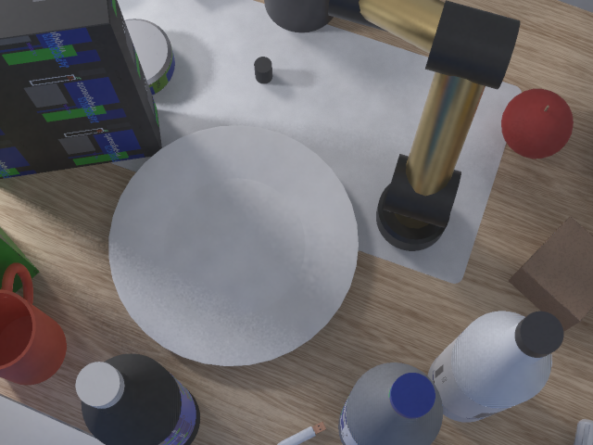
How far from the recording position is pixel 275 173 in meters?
0.96

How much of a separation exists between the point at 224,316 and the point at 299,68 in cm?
29.5

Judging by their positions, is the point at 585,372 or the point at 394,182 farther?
the point at 585,372

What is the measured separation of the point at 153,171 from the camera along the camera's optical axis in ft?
3.13

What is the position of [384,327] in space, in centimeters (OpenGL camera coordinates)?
(9.0, -10.8, -92.1)

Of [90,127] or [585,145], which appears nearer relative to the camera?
[90,127]

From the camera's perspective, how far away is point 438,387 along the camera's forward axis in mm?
838

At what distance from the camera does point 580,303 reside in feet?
2.85

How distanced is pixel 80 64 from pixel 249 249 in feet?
0.92

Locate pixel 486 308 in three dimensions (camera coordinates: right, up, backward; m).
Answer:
(0.197, -0.089, -0.927)

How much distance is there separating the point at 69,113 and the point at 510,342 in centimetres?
45.9

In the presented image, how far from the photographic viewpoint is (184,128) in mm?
986

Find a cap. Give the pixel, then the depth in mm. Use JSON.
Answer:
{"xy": [263, 69], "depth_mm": 975}

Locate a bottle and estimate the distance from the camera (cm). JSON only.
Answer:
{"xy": [496, 363], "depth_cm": 68.4}

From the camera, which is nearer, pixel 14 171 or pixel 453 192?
pixel 453 192

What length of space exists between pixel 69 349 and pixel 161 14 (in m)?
0.39

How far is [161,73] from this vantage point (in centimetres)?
97.0

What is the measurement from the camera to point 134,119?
0.88 m

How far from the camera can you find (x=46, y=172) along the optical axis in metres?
0.97
